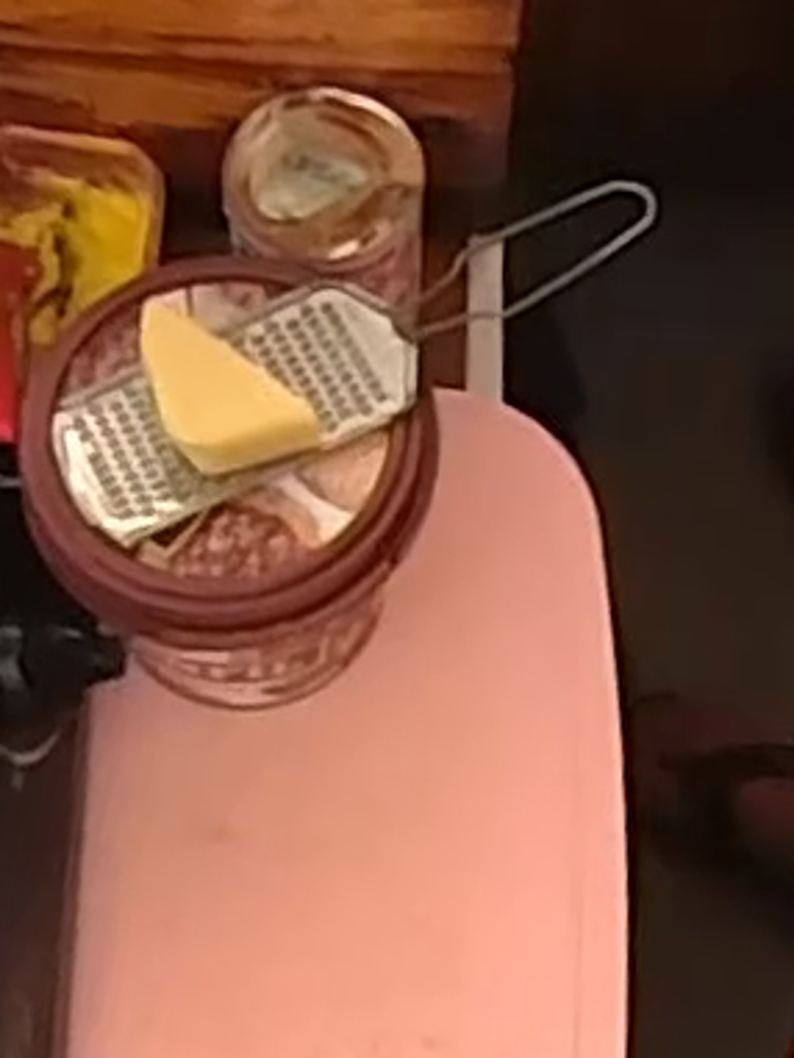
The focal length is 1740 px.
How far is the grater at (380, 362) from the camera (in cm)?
56.1
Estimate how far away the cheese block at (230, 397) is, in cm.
53.8
